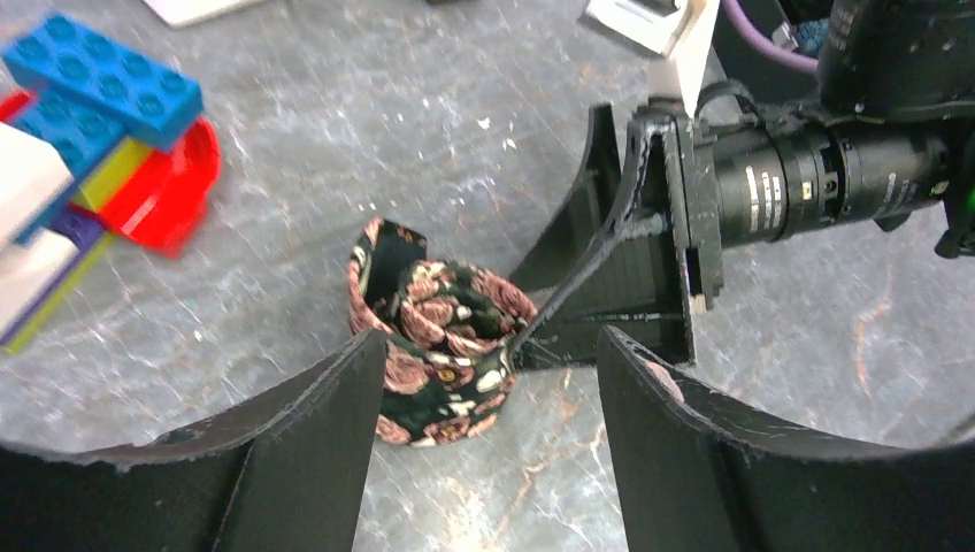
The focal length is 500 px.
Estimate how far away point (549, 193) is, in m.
0.37
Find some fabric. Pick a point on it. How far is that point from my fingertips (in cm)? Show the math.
Where the fingertips would meet: at (488, 339), depth: about 14.9 cm
Fabric: at (448, 309), depth: about 25.4 cm
Forward = object depth - fingertip depth = 25.4 - 14.9 = 10.5 cm
Right of the fingertips: about -2.2 cm
Down from the fingertips: about -0.2 cm
Straight-line distance = sqrt(forward^2 + right^2 + down^2) = sqrt(10.5^2 + (-2.2)^2 + (-0.2)^2) = 10.7 cm
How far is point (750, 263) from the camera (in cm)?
42.6
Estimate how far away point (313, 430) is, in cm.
9.0
